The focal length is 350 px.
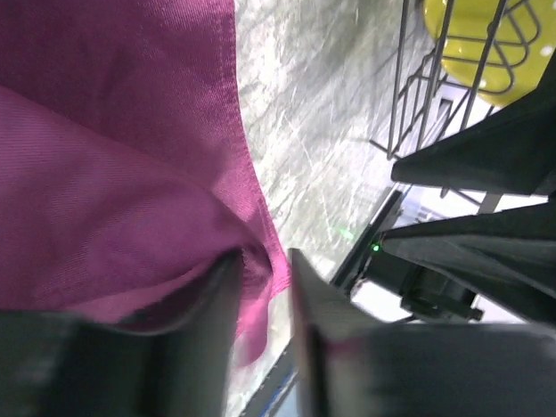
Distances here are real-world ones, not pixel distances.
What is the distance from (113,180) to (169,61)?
0.046 m

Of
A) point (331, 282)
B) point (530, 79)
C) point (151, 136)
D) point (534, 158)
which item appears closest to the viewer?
point (151, 136)

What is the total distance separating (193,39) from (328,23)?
4.01 inches

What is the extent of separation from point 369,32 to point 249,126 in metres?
0.128

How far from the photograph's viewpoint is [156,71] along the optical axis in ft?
0.385

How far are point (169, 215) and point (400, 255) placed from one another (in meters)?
0.105

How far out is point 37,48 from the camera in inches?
3.50

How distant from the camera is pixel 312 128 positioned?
227 millimetres

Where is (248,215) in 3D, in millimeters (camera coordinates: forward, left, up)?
(194, 17, -4)

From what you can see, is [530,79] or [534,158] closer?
[534,158]

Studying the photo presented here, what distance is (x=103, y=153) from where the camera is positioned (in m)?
0.101

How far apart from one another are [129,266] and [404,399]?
0.351ft

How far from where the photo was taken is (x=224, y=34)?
0.421 feet

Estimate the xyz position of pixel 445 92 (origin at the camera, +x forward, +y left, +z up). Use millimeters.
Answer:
(552, -266, 185)

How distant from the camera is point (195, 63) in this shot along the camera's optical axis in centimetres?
12.7

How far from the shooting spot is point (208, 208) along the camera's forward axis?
13.3 centimetres

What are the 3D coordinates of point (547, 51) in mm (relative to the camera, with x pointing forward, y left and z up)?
(258, -201, 117)

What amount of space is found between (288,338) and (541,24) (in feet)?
1.132

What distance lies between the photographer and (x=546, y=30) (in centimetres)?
25.0

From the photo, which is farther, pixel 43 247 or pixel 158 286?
pixel 158 286

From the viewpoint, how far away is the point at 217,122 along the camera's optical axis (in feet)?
0.483

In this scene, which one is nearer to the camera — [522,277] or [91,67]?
[91,67]

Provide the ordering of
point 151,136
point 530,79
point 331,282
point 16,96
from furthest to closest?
point 331,282 > point 530,79 > point 151,136 > point 16,96
